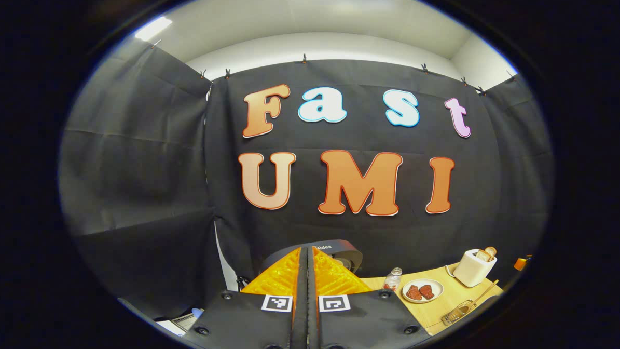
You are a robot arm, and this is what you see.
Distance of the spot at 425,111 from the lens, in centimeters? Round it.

63 centimeters.

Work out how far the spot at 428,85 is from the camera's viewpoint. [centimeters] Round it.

63 centimeters.

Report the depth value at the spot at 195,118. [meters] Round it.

0.75 meters.

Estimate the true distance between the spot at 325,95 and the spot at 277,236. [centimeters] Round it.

84 centimeters.

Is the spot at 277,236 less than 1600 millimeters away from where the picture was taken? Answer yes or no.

Yes.

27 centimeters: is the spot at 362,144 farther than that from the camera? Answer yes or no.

Yes.

